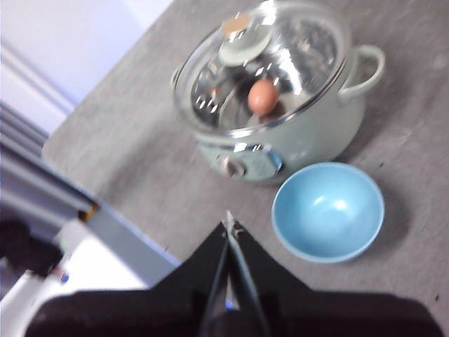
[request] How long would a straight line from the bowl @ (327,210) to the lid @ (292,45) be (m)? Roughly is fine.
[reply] 0.24 metres
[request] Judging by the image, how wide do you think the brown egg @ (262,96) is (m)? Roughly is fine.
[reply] 0.04 metres
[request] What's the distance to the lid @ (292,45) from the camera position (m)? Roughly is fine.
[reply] 0.45 metres
